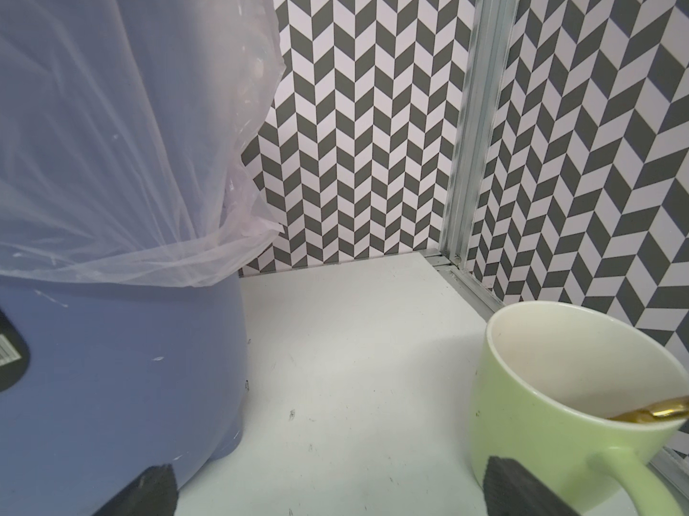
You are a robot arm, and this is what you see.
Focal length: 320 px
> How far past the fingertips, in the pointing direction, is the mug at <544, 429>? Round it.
Something like 4 centimeters.
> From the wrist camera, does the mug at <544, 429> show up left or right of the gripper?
Hmm, right.
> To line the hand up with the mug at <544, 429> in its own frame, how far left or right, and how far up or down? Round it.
Shift 11 centimeters right and 3 centimeters down.
